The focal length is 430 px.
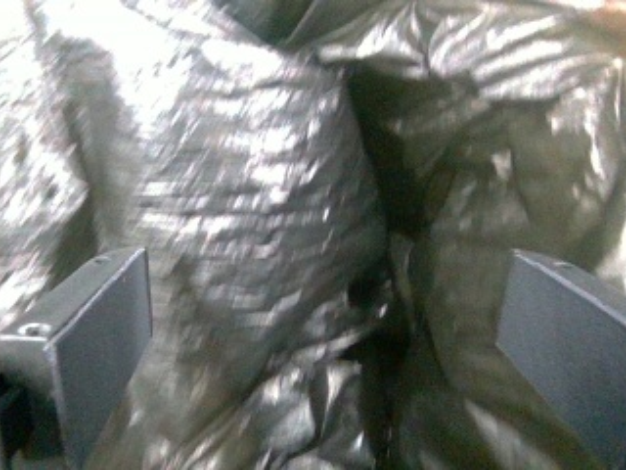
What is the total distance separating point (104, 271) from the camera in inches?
3.16

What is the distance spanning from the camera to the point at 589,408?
7.6 cm

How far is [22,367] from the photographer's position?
5.9 centimetres

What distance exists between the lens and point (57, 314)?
65 millimetres

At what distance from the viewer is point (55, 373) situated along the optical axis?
5.9cm
